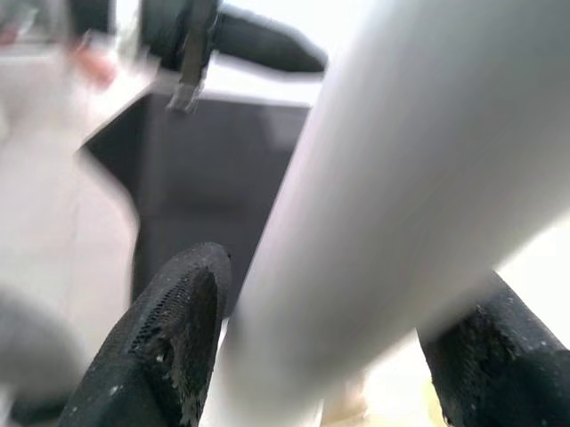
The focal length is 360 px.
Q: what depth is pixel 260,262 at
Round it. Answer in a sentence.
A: The camera is separated from pixel 260,262 by 8 centimetres.
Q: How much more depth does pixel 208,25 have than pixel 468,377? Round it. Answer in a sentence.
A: The range offset of pixel 208,25 beyond pixel 468,377 is 11 centimetres.
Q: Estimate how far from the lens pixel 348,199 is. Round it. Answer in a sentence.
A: In camera coordinates, pixel 348,199 has a depth of 6 centimetres.
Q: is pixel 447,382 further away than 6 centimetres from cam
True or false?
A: True.
